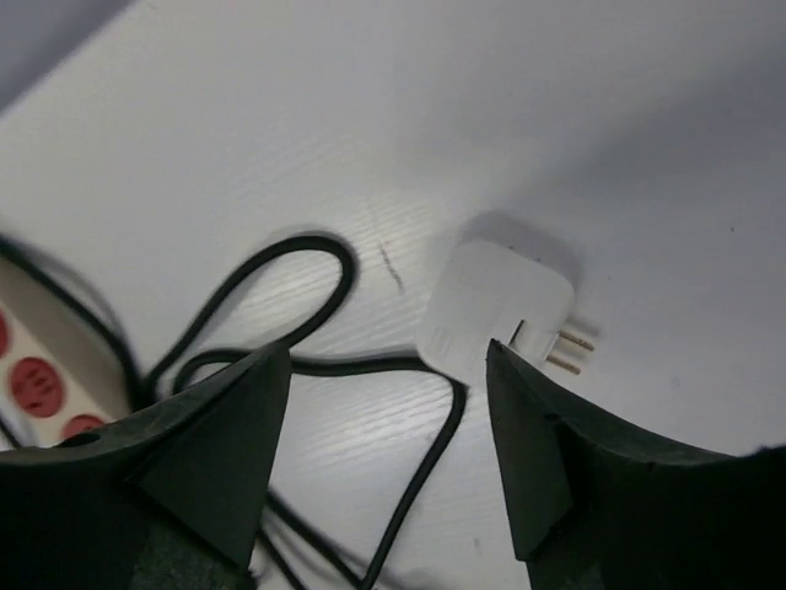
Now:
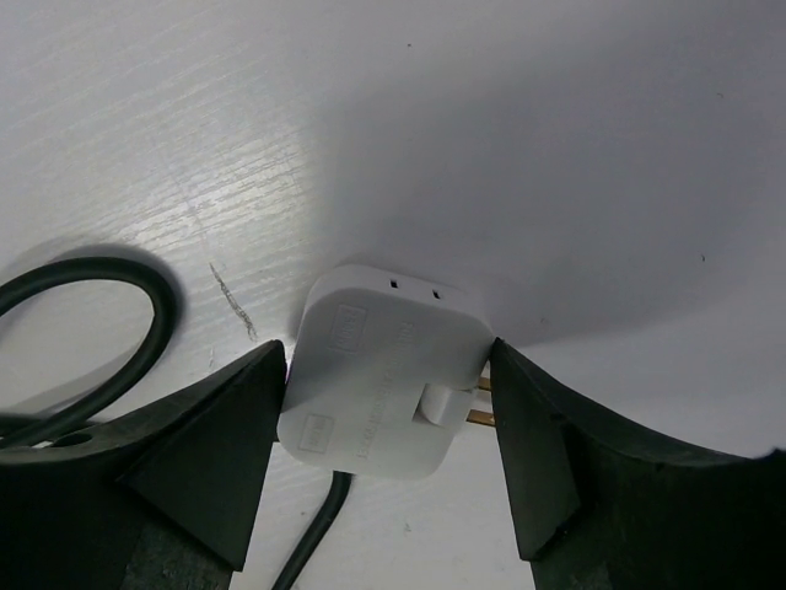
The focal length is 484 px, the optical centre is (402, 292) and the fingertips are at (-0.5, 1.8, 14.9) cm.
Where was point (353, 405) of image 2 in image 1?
[469, 327]
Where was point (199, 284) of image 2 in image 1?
[370, 254]
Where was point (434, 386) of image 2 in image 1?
[527, 323]
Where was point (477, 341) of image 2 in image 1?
[562, 296]
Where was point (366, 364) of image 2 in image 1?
[480, 299]
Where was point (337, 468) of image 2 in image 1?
[455, 377]
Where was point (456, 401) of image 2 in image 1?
[541, 340]
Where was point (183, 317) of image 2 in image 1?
[358, 277]
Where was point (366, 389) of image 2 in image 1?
[479, 318]
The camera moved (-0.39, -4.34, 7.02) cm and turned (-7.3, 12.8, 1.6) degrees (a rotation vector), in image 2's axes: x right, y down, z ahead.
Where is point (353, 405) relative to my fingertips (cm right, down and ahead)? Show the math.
In image 1: (469, 327)
Lens distortion: small
With the camera's turn undone = (469, 327) rotated by (7.3, -12.8, -1.6) degrees = (360, 265)
Shift in y = 265 - 405 = -140 px
Pixels from centre = 265 - 292 = -27 px
Depth = (focal length * move down - pixels from centre * move ahead) / shift = (484 * (-4.34) - (-27) * 7.02) / (-140) = (-2100.56 - (-189.54)) / (-140) = -1911.02 / (-140) = 13.7 cm
Right of the camera = (x - centre x) * depth / focal length = (353 - 402) * 13.7 / 484 = -1.4 cm
Down from the camera = (y - centre y) * depth / focal length = (405 - 292) * 13.7 / 484 = 3.2 cm
Offset = (right, down, depth) - fingertips = (-1.4, 3.2, 13.7) - (-0.5, 1.8, 14.9) = (-0.9, 1.4, -1.2) cm
Between the fingers? yes
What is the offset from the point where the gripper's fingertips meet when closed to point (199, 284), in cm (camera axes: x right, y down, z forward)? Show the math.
In image 1: (370, 254)
Lens distortion: small
With the camera's turn undone = (370, 254) rotated by (7.3, -12.8, -1.6) degrees = (254, 190)
Shift in y = 190 - 284 = -94 px
Pixels from centre = 190 - 292 = -102 px
Depth = (focal length * move down - pixels from centre * move ahead) / shift = (484 * (-4.34) - (-102) * 7.02) / (-94) = (-2100.56 - (-716.04)) / (-94) = -1384.52 / (-94) = 14.7 cm
Right of the camera = (x - centre x) * depth / focal length = (199 - 402) * 14.7 / 484 = -6.2 cm
Down from the camera = (y - centre y) * depth / focal length = (284 - 292) * 14.7 / 484 = -0.2 cm
Offset = (right, down, depth) - fingertips = (-6.2, -0.2, 14.7) - (-0.5, 1.8, 14.9) = (-5.7, -2.0, -0.2) cm
Between the fingers? no
